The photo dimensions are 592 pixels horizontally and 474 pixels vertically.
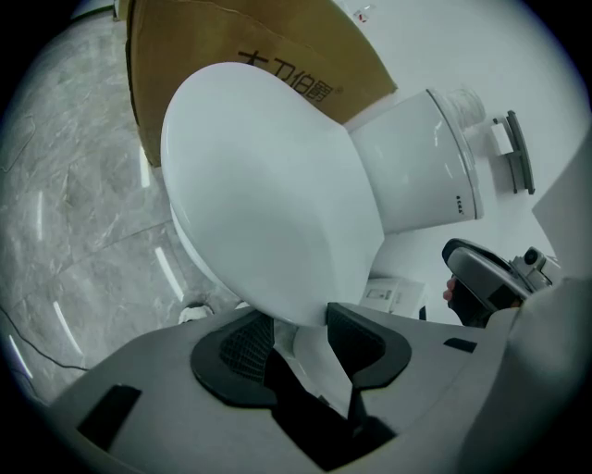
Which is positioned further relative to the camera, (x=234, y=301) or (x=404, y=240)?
(x=404, y=240)

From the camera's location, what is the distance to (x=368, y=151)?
34.8cm

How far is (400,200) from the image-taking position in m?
0.333

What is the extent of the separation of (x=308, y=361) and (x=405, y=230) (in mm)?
662

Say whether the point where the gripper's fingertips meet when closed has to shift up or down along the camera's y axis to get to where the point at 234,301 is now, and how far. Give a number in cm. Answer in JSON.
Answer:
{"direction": "down", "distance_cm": 19.8}

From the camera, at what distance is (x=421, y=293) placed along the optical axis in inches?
17.01

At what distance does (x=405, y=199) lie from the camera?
32.2 cm

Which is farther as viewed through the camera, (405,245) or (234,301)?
(405,245)

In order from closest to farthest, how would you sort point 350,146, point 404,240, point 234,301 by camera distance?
point 350,146 < point 234,301 < point 404,240

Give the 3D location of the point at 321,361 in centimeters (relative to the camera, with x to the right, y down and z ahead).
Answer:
(9.2, 52.1, 45.9)

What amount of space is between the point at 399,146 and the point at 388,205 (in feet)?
0.547

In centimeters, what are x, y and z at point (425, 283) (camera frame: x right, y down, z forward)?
(65.3, 24.9, 55.3)

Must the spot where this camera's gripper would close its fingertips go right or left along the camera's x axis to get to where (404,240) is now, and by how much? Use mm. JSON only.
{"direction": "right", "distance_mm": 509}

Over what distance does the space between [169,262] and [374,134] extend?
0.748 meters

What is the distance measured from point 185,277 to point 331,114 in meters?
0.833

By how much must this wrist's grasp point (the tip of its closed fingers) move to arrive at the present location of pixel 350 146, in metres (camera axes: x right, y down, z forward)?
(0.124, -0.284, 0.206)

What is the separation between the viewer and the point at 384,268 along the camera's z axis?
0.712m

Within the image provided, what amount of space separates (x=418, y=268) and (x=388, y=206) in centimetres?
47.5

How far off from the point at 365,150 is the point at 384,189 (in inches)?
5.03

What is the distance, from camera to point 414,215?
316 mm

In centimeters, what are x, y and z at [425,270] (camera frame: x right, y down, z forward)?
(62.8, 17.5, 54.3)

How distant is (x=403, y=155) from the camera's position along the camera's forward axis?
287 millimetres

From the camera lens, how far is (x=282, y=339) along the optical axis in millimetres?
562

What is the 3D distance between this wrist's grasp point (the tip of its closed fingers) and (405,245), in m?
0.710

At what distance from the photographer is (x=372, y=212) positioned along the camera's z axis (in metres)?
0.320

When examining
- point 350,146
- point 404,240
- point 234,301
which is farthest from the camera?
point 404,240

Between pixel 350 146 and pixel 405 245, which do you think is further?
pixel 405 245
